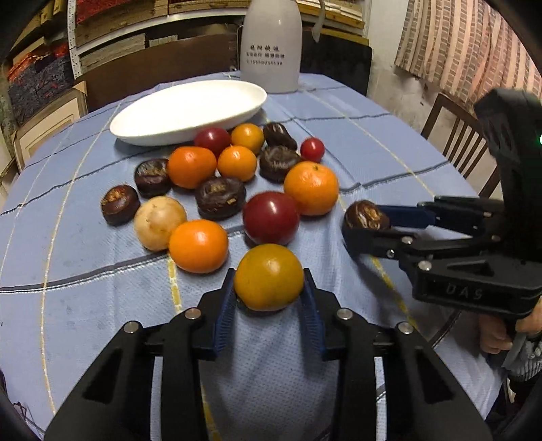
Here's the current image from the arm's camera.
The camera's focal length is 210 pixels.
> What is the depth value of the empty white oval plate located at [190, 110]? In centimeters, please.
Around 30.9 cm.
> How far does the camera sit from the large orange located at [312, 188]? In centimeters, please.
Around 15.3 cm.
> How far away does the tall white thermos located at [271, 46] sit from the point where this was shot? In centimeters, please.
Around 30.9 cm.
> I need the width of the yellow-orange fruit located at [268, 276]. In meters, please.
Around 0.036 m.
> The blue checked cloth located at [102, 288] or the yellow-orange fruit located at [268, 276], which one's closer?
The yellow-orange fruit.
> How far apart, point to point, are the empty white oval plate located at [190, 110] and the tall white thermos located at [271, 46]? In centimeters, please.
Around 21.6 cm.
